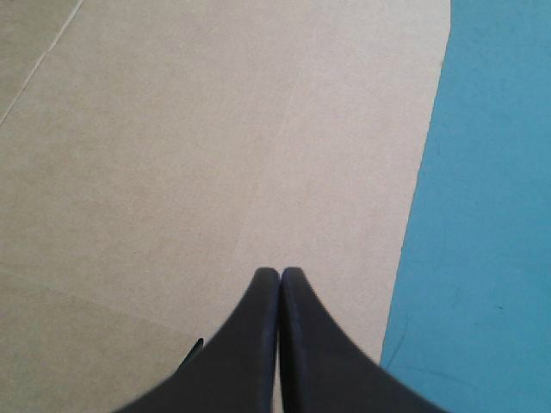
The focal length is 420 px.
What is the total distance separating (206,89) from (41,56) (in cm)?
12.5

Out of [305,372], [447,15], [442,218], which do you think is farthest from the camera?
[447,15]

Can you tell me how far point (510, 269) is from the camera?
0.875 feet

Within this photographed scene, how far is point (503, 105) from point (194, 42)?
0.759 ft

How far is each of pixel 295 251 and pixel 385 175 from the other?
8.0cm

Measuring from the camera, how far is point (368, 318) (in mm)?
255

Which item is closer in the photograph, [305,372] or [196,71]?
[305,372]

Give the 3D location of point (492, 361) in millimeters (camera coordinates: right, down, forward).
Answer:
(126, 101, 248)

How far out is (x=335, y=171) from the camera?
28.8 centimetres

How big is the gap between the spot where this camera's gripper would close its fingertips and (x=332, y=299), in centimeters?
14.5

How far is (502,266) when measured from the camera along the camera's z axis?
0.877ft

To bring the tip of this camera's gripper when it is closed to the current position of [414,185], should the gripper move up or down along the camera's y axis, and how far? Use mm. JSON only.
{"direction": "up", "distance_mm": 33}

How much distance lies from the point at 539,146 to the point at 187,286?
255mm

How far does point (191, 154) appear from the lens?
291 mm

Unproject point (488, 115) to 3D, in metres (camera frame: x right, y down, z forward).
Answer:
(0.152, -0.050, 0.305)

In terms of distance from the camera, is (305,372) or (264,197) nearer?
(305,372)

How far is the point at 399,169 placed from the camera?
289 mm

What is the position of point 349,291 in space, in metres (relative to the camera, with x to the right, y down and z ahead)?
(0.046, 0.064, 0.260)

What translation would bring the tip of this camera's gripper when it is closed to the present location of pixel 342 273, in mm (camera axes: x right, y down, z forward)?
(41, 22, 142)

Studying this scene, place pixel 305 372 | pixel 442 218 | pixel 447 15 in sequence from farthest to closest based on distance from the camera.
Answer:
pixel 447 15 > pixel 442 218 > pixel 305 372

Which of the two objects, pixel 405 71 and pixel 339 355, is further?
pixel 405 71

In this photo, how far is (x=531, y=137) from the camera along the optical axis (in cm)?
29.9

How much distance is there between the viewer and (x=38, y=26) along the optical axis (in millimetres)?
327

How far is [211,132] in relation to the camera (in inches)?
11.71

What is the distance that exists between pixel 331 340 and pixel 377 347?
0.610 feet

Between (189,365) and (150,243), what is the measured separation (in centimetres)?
20.7

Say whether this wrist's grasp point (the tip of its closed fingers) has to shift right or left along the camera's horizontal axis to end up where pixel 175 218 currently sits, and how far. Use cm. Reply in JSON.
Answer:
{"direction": "left", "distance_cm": 6.6}
